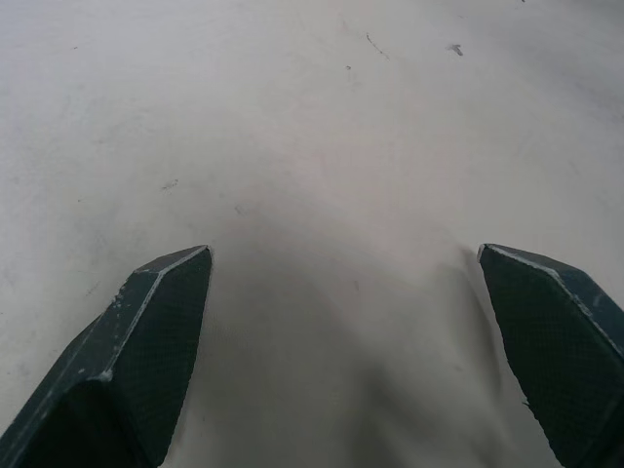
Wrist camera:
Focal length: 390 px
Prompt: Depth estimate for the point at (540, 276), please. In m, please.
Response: 0.074 m.

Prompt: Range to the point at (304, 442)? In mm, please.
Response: 83 mm.

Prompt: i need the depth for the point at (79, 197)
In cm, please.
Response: 11.6 cm.

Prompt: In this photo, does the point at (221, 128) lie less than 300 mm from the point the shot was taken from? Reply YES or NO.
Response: YES.

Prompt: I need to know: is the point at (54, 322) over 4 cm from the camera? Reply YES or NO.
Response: YES.

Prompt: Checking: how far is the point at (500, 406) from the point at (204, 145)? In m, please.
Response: 0.113 m.

